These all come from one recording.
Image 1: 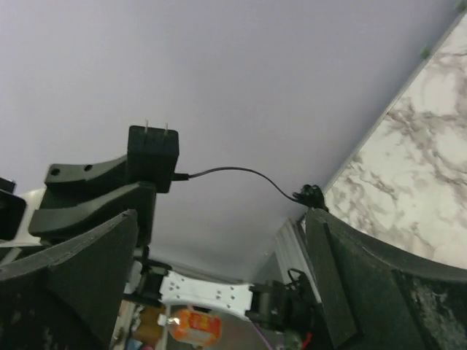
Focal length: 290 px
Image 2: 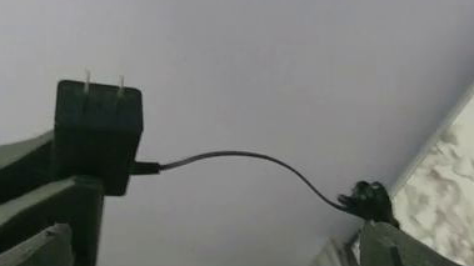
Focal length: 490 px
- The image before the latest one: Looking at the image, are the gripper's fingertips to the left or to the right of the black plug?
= right
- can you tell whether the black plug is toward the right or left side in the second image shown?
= left
